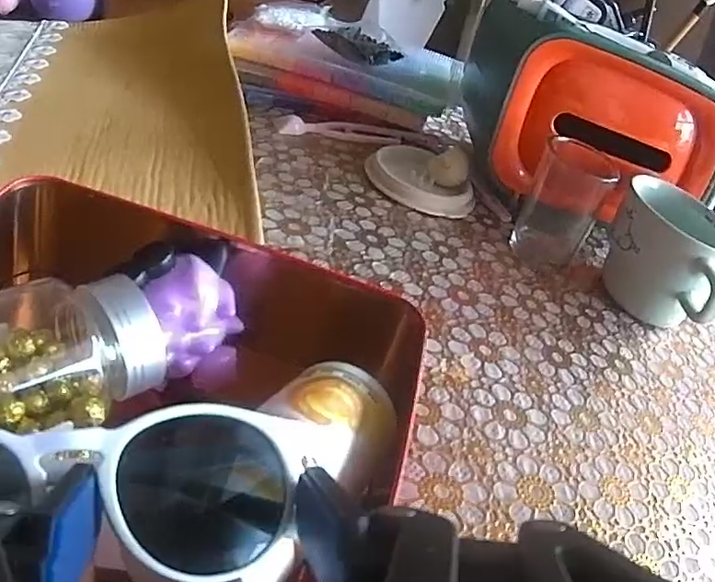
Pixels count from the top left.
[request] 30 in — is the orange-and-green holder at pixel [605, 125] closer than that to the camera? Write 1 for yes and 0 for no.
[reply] 1
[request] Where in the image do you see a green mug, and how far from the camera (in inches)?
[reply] [669, 263], 16.4 in
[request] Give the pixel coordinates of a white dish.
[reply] [420, 176]
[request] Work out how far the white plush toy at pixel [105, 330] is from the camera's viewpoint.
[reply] I can't see the white plush toy here.
